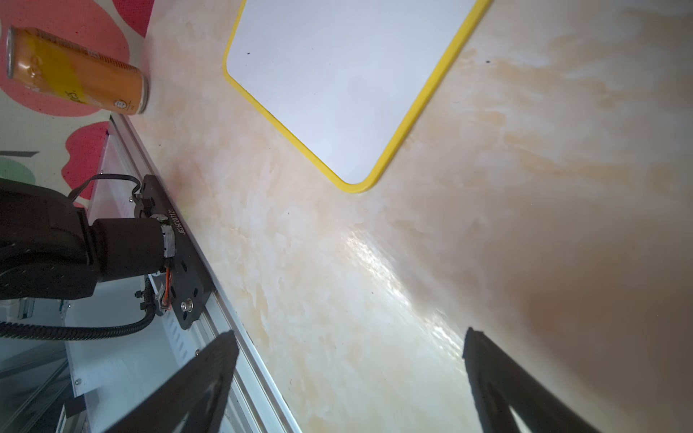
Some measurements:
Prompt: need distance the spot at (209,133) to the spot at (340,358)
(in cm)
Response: Around 24.6 centimetres, point to point.

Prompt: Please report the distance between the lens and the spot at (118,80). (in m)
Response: The spot at (118,80) sits about 0.320 metres away.

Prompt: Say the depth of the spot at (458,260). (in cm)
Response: Roughly 13.3 centimetres.

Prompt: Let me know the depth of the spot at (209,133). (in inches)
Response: Estimated at 10.3 inches.

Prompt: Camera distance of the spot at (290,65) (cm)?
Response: Roughly 20.1 centimetres.

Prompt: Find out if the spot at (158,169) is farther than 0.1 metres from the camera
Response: yes

